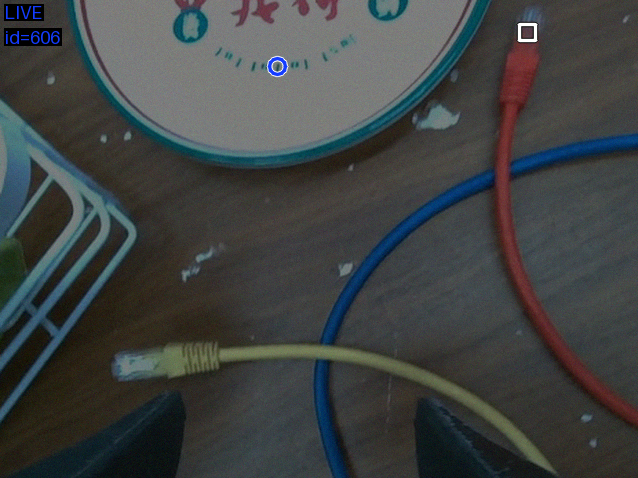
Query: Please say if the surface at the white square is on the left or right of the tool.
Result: right
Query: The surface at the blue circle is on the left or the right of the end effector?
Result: left
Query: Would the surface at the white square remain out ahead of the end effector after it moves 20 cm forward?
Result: no
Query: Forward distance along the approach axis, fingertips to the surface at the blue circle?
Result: 17.0 cm
